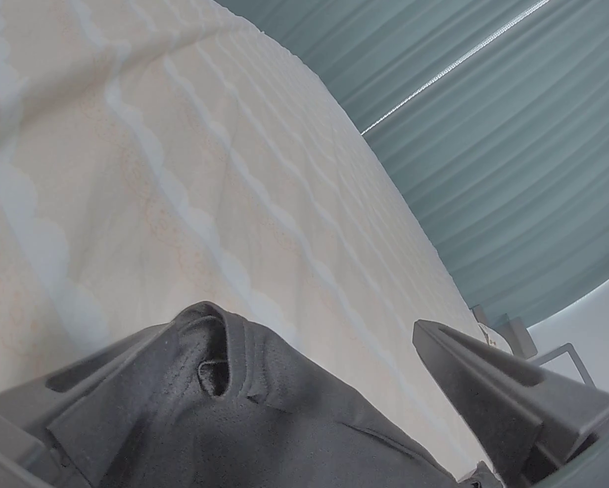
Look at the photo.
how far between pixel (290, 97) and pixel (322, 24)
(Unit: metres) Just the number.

1.197

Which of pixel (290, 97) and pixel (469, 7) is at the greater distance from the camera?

pixel (469, 7)

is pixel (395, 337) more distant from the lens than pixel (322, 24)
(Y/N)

N

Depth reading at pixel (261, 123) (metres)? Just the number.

0.252

